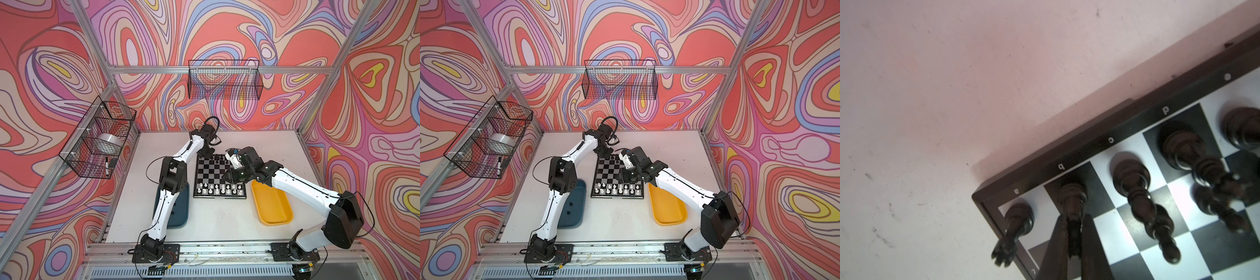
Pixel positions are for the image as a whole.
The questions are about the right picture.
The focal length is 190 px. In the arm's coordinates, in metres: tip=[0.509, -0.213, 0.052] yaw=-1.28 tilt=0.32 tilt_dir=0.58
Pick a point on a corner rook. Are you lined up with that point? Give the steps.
Corner rook: at (1018, 218)
Going straight down, the gripper lands at: (1074, 190)
Gap right in the picture ≈ -0.031 m
Gap up in the picture ≈ -0.005 m
Picture right, in the arm's axes = (cos(yaw), sin(yaw)) = (cos(-1.28), sin(-1.28)) = (0.287, -0.958)
Picture up, in the arm's axes = (-sin(yaw), cos(yaw)) = (0.958, 0.287)
Move = gap right × picture right + gap up × picture up = -0.031 × (0.287, -0.958) + (-0.005) × (0.958, 0.287) = (-0.014, 0.028) m
Goal = tip + move = (0.509, -0.213) + (-0.014, 0.028) = (0.495, -0.185) m
Distance to move = √((-0.014)² + 0.028²) = 0.031 m
Lined up (within 0.02 m)? 0.031 ≥ 0.02, so no
